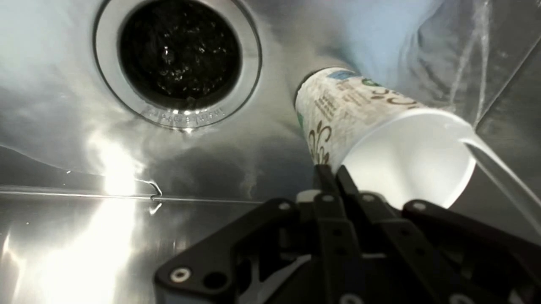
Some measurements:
Range to the drain at x=179, y=55? Roughly is fine. Use a full sentence.
The drain at x=179, y=55 appears at a camera distance of 0.24 metres.

Range to the white patterned paper cup at x=342, y=106? Roughly is fine. Use a full sentence.
The white patterned paper cup at x=342, y=106 appears at a camera distance of 0.17 metres.

Range to the point at x=346, y=92? Roughly is fine. Use a full sentence.
The point at x=346, y=92 appears at a camera distance of 0.19 metres.

Range to the point at x=356, y=16? Roughly is fine. Use a full sentence.
The point at x=356, y=16 appears at a camera distance of 0.23 metres.

Range to the point at x=320, y=78? Roughly is fine. Use a full sentence.
The point at x=320, y=78 appears at a camera distance of 0.23 metres.

Range to the point at x=248, y=223? Roughly is fine. Use a full sentence.
The point at x=248, y=223 appears at a camera distance of 0.11 metres.

